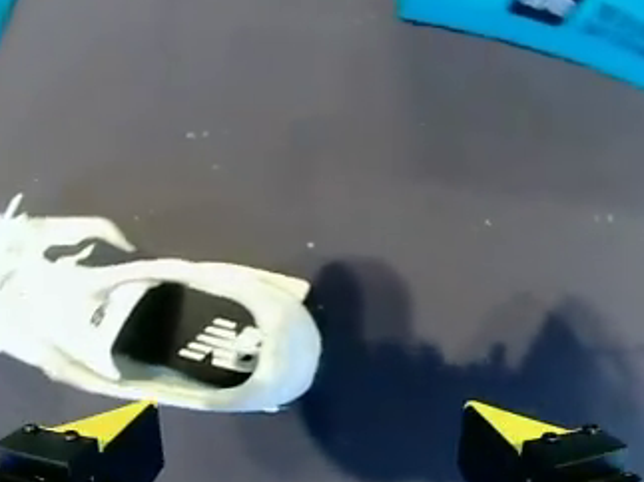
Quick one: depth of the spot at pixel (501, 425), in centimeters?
8.7 centimeters

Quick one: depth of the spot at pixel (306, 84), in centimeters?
30.6 centimeters

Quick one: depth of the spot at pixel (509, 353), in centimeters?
28.5 centimeters

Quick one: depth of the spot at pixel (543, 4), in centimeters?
26.0 centimeters

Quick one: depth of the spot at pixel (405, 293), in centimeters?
28.8 centimeters

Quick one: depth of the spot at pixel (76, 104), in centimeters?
29.8 centimeters

